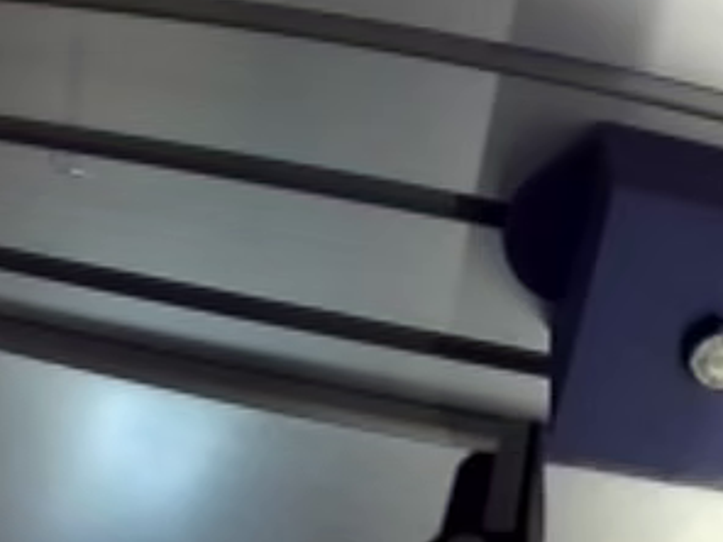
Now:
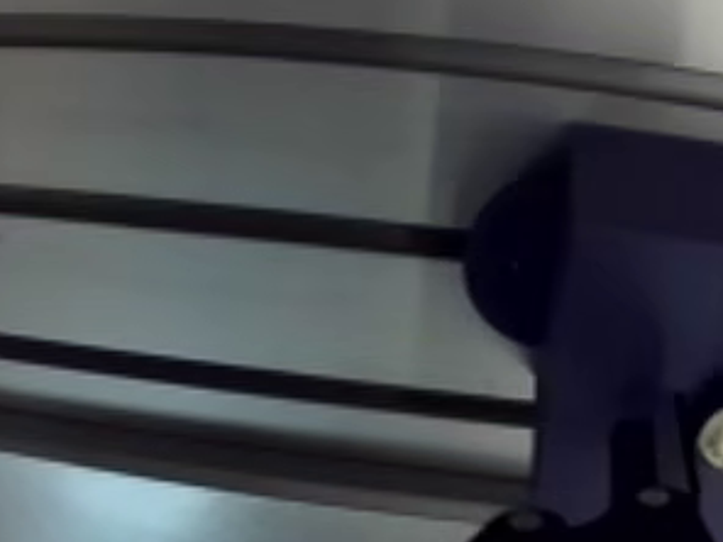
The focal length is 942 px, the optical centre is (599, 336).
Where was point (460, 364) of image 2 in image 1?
[488, 317]
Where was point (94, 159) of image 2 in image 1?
[194, 116]
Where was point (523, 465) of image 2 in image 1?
[540, 407]
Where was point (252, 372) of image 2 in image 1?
[306, 312]
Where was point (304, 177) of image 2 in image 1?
[375, 146]
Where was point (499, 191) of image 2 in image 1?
[536, 172]
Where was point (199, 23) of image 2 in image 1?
[300, 11]
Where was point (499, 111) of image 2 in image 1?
[542, 106]
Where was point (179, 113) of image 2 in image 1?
[276, 84]
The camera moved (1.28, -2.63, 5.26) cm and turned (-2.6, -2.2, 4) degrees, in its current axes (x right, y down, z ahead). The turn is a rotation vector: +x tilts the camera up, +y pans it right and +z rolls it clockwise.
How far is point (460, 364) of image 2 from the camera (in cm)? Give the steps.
In image 1: (488, 317)
Lens distortion: small
With the camera's turn undone = (488, 317) rotated by (2.6, 2.2, -4) degrees = (522, 281)
Disparity in y = 281 - 364 = -83 px
Pixels from centre = 281 - 336 = -55 px
Depth = (focal length × move down - pixels from centre × move ahead) / disparity = (942 × (-2.63) - (-55) × 5.26) / (-83) = (-2477.46 - (-289.3)) / (-83) = -2188.16 / (-83) = 26.4 cm
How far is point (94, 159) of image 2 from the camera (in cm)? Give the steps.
In image 1: (194, 116)
Lens distortion: too large to triangulate
Estimated depth ≈ 22.5 cm
